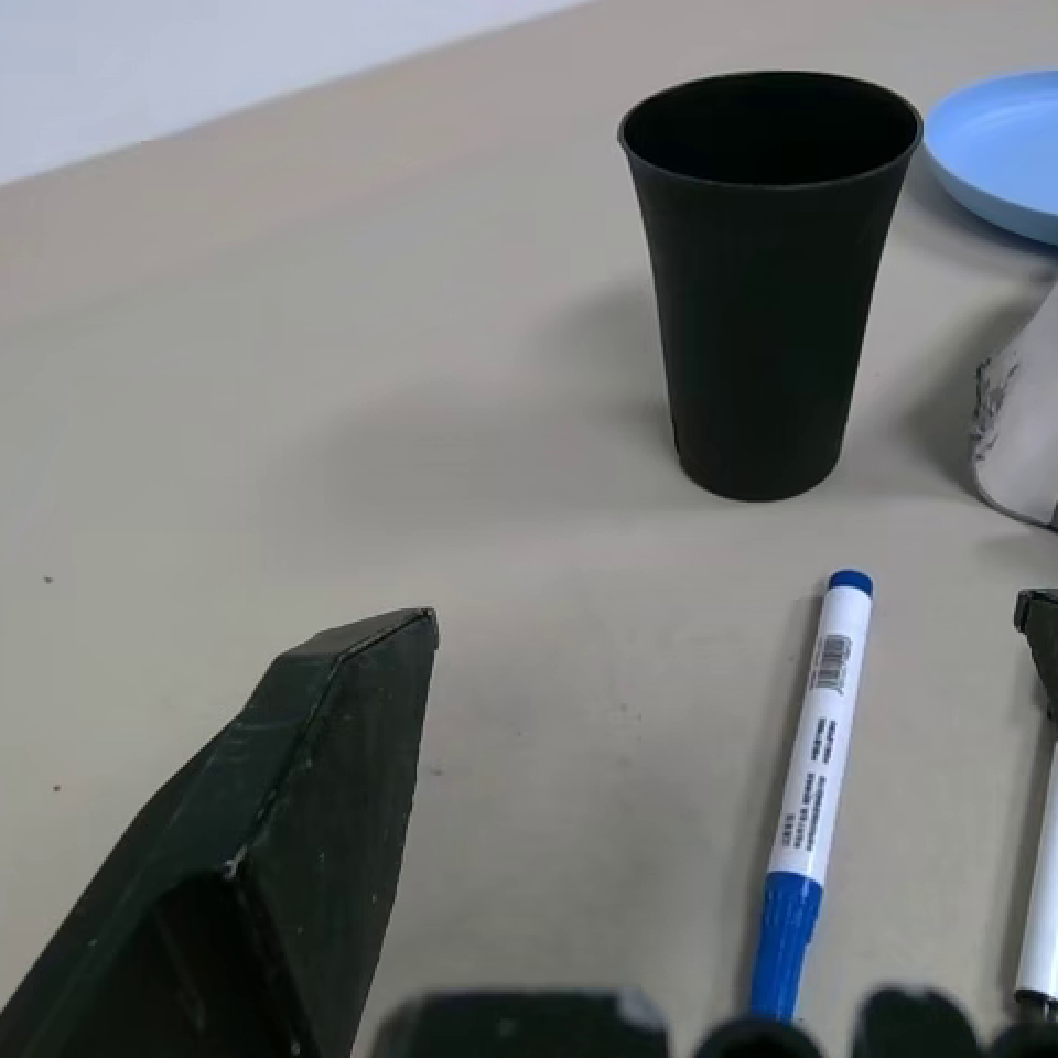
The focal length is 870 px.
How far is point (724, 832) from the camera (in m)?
0.195
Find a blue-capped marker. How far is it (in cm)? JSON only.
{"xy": [805, 814], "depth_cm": 17.8}
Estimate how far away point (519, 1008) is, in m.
0.049
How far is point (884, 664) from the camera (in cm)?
22.3
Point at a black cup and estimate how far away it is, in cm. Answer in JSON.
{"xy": [768, 276], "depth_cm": 20.4}
